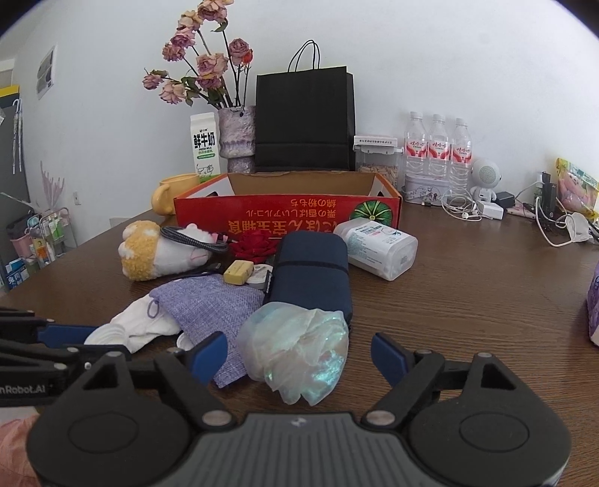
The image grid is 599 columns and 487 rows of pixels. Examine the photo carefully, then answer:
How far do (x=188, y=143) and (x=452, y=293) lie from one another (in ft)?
3.144

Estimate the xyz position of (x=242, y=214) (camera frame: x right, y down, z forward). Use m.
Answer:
(-0.080, -0.078, 0.377)

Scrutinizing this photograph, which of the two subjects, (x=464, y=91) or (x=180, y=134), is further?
(x=180, y=134)

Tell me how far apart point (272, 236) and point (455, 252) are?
265 millimetres

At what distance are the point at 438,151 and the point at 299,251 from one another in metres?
0.551

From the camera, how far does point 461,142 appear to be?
1.863 ft

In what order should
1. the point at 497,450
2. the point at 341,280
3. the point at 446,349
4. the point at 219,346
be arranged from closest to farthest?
1. the point at 497,450
2. the point at 219,346
3. the point at 446,349
4. the point at 341,280

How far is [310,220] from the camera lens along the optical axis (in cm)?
37.1

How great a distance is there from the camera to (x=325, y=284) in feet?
0.776

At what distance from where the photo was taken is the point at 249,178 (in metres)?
0.574

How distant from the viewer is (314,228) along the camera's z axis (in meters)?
0.377

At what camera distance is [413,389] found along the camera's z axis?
0.067 m

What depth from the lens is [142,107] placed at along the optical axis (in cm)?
86.5

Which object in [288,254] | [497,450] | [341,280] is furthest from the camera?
[288,254]

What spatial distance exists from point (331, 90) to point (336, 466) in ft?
2.300

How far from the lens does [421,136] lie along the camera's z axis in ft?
1.993

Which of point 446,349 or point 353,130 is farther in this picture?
point 353,130

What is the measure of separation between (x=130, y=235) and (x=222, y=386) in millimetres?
249

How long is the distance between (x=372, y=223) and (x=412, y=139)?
0.443 m

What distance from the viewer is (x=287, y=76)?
0.587 metres

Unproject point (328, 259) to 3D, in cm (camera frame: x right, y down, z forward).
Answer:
(2.7, -1.0, 26.4)

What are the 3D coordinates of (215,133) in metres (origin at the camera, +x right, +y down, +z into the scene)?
(-0.232, -0.374, 0.674)

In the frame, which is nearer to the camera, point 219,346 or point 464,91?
point 219,346
